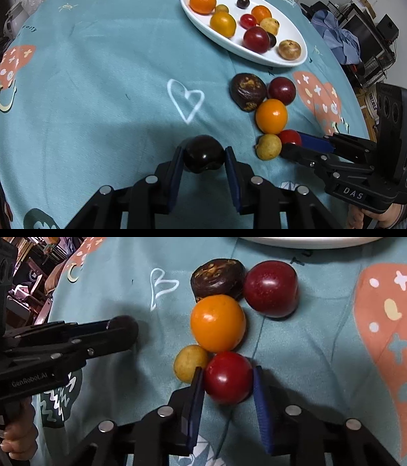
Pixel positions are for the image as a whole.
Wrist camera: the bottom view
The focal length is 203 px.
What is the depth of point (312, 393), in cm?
10.9
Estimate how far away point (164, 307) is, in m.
0.186
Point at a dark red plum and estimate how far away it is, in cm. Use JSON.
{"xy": [270, 288], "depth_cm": 12.2}
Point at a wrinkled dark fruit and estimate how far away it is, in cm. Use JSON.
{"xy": [218, 278], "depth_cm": 14.8}
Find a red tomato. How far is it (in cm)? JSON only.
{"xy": [227, 377], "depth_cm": 11.0}
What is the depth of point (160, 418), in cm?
7.2
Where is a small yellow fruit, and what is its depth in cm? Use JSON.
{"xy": [190, 363], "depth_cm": 12.7}
